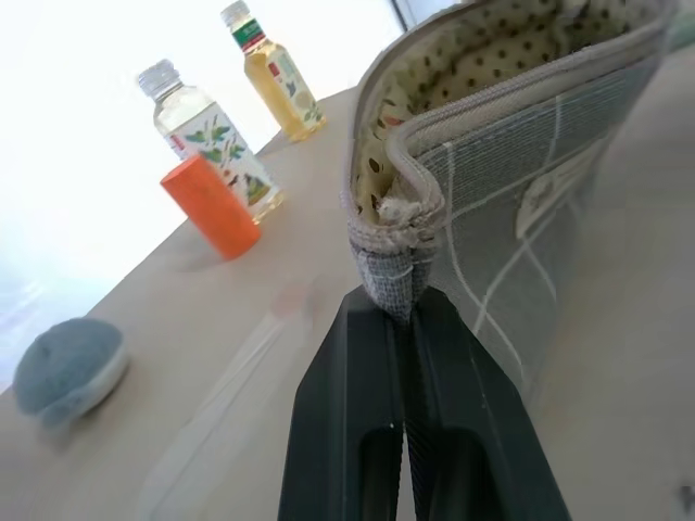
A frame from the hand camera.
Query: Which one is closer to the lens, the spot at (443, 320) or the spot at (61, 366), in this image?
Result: the spot at (443, 320)
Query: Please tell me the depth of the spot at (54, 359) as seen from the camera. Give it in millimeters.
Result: 338 mm
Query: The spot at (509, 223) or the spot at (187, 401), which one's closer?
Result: the spot at (509, 223)
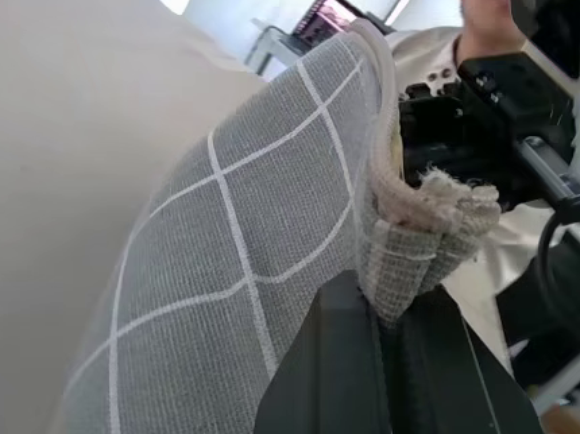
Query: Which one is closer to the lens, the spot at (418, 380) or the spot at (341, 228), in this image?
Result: the spot at (418, 380)
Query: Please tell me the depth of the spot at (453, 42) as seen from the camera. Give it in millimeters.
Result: 930 mm
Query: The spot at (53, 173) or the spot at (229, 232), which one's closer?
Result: the spot at (229, 232)
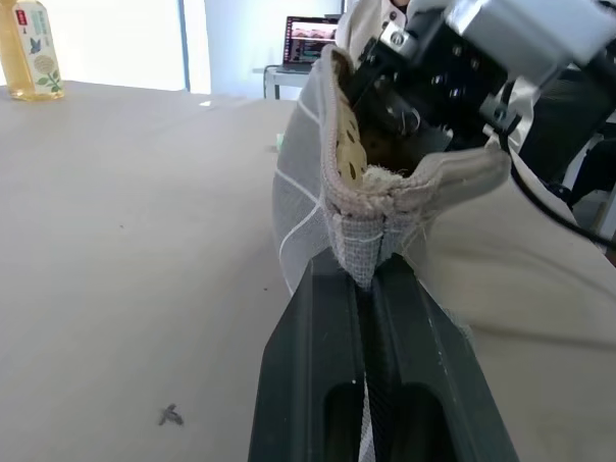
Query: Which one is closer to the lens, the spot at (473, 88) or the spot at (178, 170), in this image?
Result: the spot at (473, 88)
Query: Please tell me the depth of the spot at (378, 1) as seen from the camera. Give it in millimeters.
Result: 959 mm
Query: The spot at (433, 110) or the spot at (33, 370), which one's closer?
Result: the spot at (33, 370)
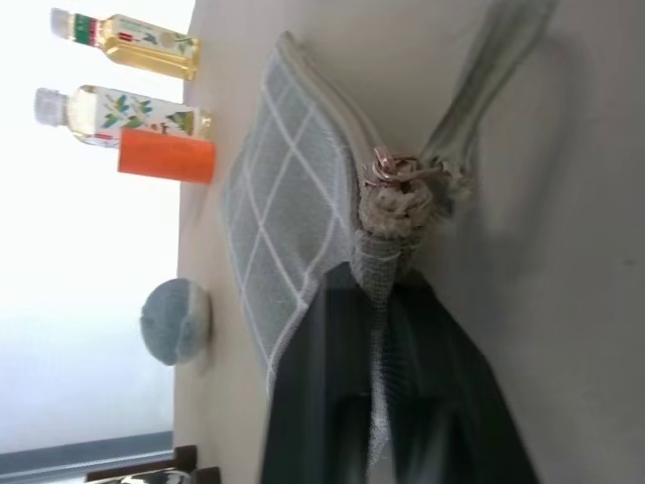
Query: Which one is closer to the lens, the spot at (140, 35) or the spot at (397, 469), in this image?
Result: the spot at (397, 469)
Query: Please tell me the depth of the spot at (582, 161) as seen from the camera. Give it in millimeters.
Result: 84 mm
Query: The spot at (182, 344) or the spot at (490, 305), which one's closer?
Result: the spot at (490, 305)
